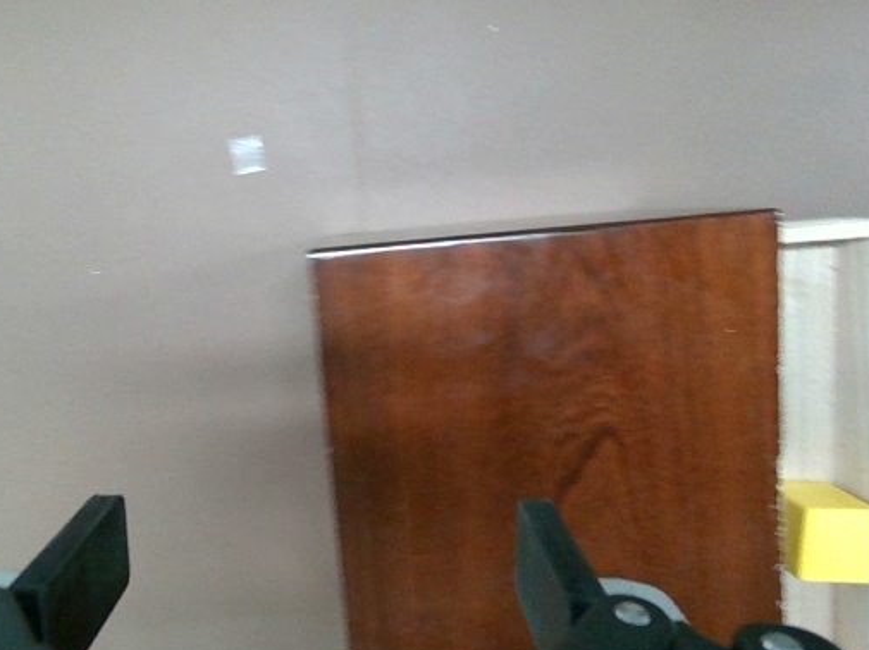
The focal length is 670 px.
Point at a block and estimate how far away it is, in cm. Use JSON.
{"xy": [830, 533], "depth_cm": 41.6}
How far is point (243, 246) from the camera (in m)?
0.573
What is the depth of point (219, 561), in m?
0.606
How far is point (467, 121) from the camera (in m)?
0.559
